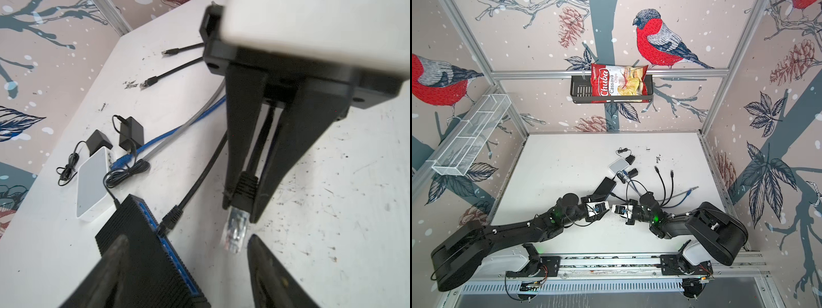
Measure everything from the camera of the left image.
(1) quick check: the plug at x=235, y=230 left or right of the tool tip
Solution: Right.
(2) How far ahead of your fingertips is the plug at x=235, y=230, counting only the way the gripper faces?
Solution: Approx. 12 mm.
